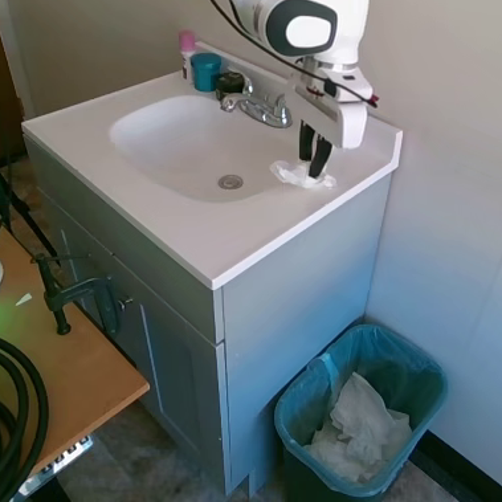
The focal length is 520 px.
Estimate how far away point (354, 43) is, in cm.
79.9
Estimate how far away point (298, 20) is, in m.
0.725
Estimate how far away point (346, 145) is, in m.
0.813
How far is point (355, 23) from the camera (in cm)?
77.7
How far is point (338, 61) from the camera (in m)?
0.800
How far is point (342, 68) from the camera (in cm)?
80.7
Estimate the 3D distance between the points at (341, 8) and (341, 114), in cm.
15.4
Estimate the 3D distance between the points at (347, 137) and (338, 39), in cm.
14.8
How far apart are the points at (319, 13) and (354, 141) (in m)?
0.201
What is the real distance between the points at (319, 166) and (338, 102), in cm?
14.6
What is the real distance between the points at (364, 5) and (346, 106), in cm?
15.1
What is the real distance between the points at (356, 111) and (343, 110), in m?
0.024
